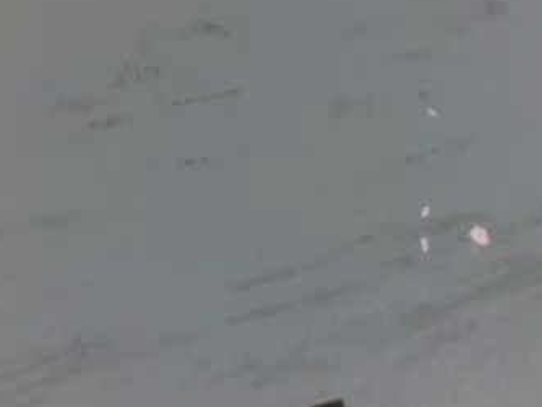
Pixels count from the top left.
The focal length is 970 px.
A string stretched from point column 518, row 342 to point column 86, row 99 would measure 8.4 inches.
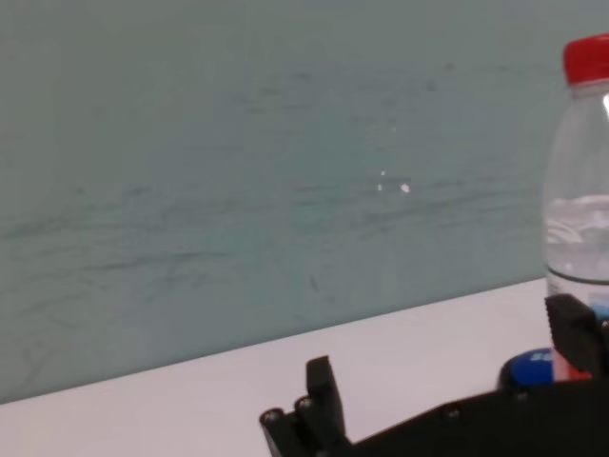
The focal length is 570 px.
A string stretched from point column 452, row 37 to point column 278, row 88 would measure 6.9 inches.
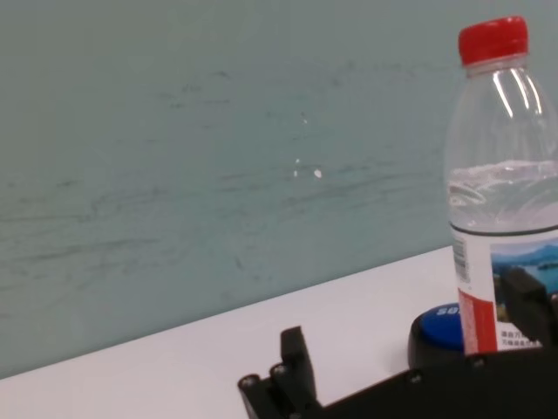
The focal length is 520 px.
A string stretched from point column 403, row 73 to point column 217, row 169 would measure 9.5 inches.
